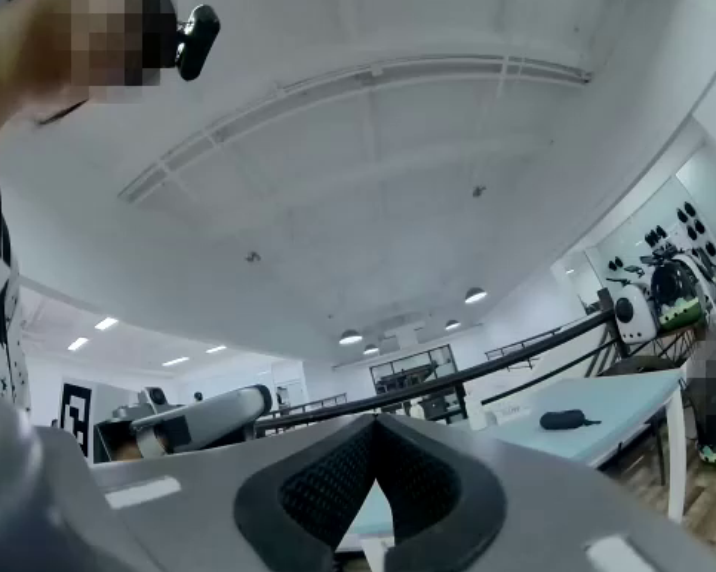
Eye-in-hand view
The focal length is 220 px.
The range from the camera to point (233, 197) is 2.69 metres.
The range from the camera to point (494, 240) is 5.05 metres.
The range from the camera to point (572, 231) is 2.72 metres.
The range from the camera to point (547, 163) is 2.71 metres.
The range from the camera to point (555, 196) is 2.83 metres.
